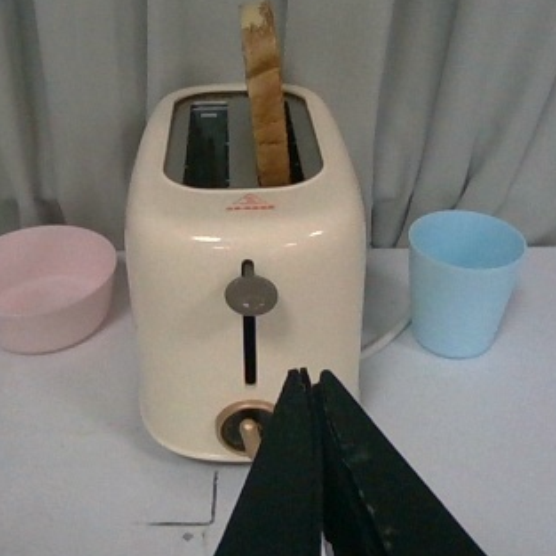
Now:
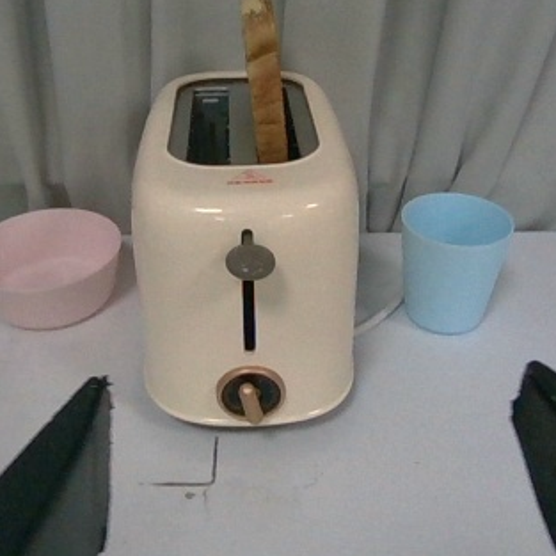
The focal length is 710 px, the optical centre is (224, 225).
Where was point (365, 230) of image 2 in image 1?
[369, 245]
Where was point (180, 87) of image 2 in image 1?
[177, 102]
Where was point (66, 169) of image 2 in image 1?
[59, 183]
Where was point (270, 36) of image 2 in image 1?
[272, 51]
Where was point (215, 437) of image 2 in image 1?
[215, 472]
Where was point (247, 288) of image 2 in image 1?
[248, 323]
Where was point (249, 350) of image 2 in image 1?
[250, 384]
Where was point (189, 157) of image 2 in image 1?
[186, 178]
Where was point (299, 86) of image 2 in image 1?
[301, 100]
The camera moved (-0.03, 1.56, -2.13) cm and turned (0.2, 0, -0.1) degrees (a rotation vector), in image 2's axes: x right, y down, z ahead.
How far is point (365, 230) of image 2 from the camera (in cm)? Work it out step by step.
Same point in image 1: (369, 245)
Lens distortion: small
Corrected for the turn = (369, 245) rotated by (-0.2, 0, 0.1) degrees = (369, 248)
Shift in y = 248 - 230 = 18 px
Pixels from centre = 248 - 225 = 23 px
Depth = (focal length × move down - pixels from centre × move ahead) / shift = (710 × 1.56 - 23 × (-2.13)) / 18 = (1107.6 - (-48.99)) / 18 = 1156.59 / 18 = 64.3 cm
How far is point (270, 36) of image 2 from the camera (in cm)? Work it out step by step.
Same point in image 1: (272, 51)
Lens distortion: small
Corrected for the turn = (272, 51) rotated by (-0.2, 0, 0.1) degrees = (272, 54)
Shift in y = 54 - 36 = 18 px
Pixels from centre = 54 - 225 = -171 px
Depth = (focal length × move down - pixels from centre × move ahead) / shift = (710 × 1.56 - (-171) × (-2.13)) / 18 = (1107.6 - 364.23) / 18 = 743.37 / 18 = 41.3 cm
